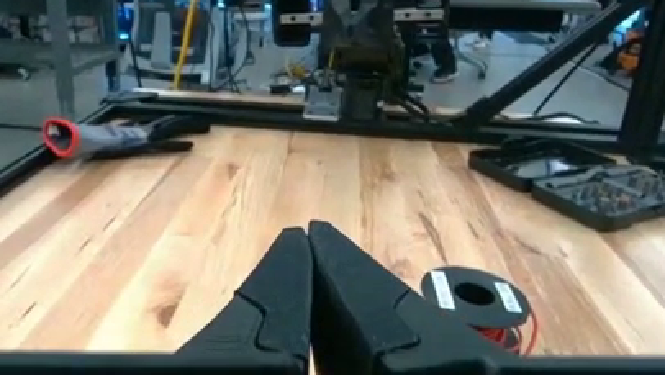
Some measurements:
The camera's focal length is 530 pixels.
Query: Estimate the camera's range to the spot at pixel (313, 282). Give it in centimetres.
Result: Estimated at 8.2 centimetres.
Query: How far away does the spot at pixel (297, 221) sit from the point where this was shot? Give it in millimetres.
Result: It's about 524 millimetres away.
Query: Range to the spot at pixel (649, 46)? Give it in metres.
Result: It's roughly 0.722 metres from the lens.
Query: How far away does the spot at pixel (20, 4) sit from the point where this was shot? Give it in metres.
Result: Maybe 3.199 metres.
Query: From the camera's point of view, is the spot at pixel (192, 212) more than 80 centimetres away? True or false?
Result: False.
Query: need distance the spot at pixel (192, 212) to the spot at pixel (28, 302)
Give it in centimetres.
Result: Around 18.4 centimetres, point to point.
